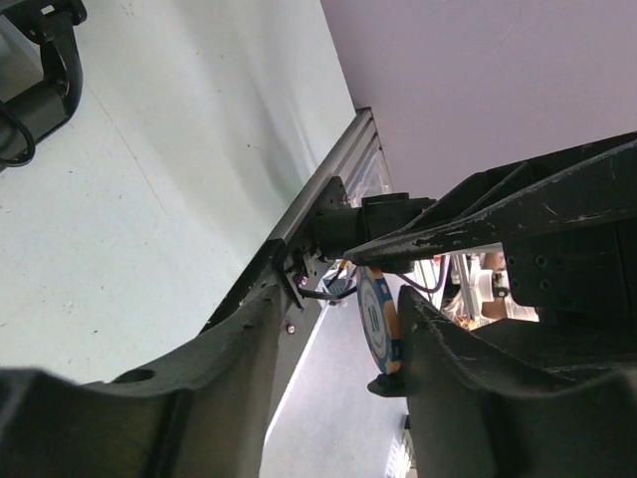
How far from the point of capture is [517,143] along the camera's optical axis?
0.699m

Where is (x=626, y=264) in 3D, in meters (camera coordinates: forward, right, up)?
(0.136, 0.103, -0.008)

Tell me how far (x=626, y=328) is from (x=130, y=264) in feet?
0.969

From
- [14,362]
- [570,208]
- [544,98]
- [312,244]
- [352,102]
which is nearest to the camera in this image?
[570,208]

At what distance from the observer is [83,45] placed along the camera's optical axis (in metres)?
0.291

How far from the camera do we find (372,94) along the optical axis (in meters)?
0.735

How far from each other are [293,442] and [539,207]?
426 millimetres

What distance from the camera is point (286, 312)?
473 millimetres

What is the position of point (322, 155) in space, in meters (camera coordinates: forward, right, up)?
(0.589, 0.007, 0.114)

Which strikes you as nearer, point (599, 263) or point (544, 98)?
point (599, 263)

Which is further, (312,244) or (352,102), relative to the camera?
(352,102)

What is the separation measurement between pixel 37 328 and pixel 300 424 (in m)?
0.313

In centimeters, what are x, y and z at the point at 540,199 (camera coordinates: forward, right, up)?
(12.2, 6.6, 1.2)

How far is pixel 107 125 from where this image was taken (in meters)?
0.303

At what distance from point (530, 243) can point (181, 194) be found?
0.908 feet

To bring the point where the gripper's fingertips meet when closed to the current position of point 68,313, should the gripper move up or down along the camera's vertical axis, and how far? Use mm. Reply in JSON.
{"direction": "down", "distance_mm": 26}

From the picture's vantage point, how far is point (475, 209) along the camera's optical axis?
0.166m

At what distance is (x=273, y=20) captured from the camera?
0.499 meters

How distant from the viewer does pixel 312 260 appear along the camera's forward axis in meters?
0.520

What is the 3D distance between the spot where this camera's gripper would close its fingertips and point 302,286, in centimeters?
34.9

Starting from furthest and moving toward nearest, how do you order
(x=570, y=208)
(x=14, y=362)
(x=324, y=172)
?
1. (x=324, y=172)
2. (x=14, y=362)
3. (x=570, y=208)

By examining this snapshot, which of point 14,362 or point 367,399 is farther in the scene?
point 367,399

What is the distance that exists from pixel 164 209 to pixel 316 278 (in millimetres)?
229

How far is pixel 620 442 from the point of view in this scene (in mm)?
40

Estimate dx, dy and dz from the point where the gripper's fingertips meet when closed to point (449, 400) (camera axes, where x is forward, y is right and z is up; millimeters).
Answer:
(-58, 21, -16)

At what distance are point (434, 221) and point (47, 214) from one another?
230mm

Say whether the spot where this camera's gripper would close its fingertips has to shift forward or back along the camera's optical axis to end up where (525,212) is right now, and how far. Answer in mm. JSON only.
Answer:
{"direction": "back", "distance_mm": 25}
